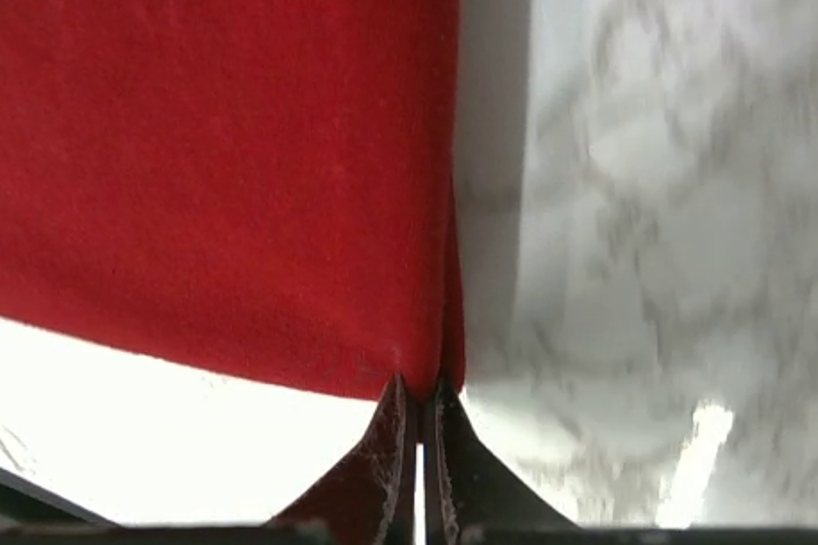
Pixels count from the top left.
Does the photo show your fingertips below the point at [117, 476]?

Nope.

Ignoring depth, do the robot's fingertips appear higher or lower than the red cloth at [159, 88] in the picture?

Lower.

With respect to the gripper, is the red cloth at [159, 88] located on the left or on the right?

Left.

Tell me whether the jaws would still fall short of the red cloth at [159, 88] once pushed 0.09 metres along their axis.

Nope.

